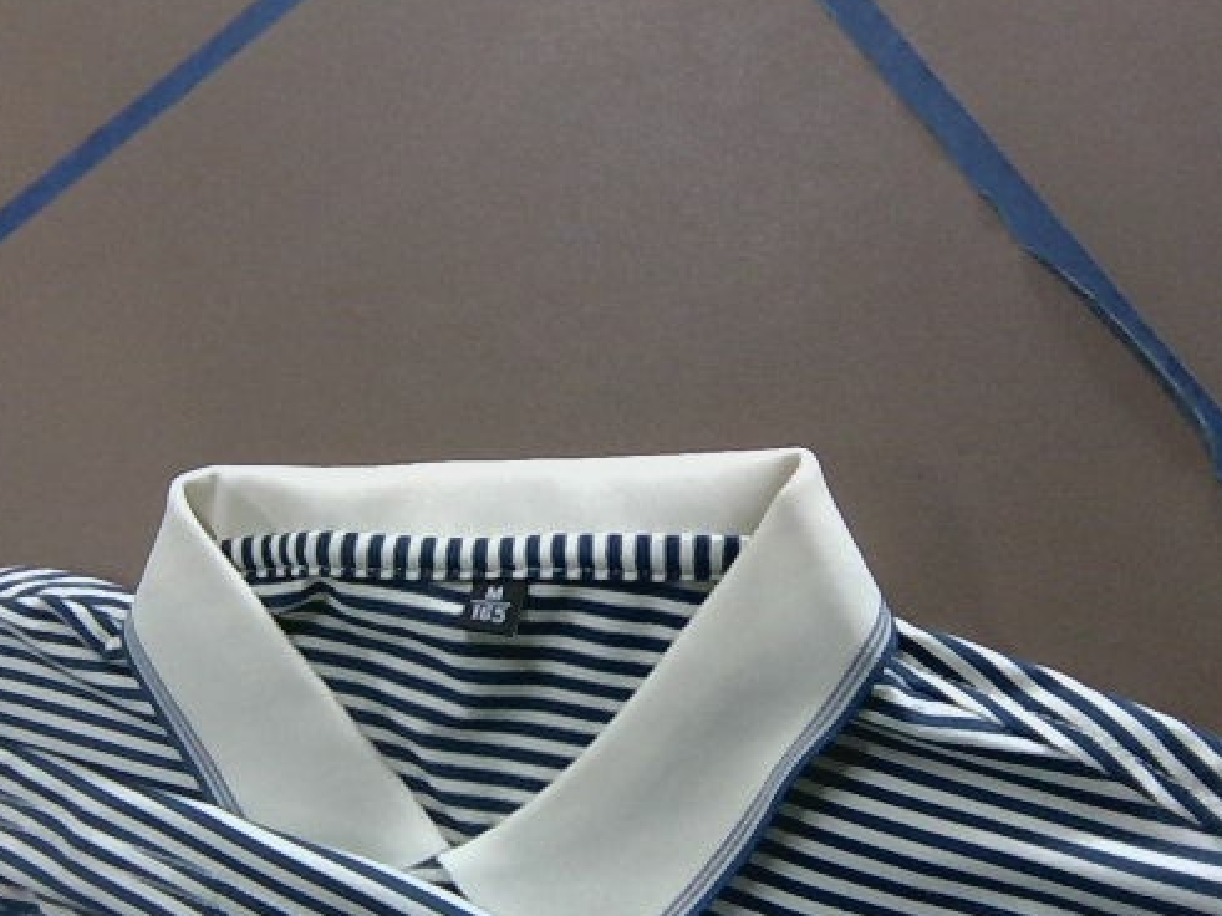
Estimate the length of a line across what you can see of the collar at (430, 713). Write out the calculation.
True size ≈ 15.9 cm
Endpoints: (177, 722), (857, 700)
Size in the image = √((857 − 177)² + (722 − 700)²) = 680 px
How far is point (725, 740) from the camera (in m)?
0.238
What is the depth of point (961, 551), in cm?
25.2
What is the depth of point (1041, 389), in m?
0.254
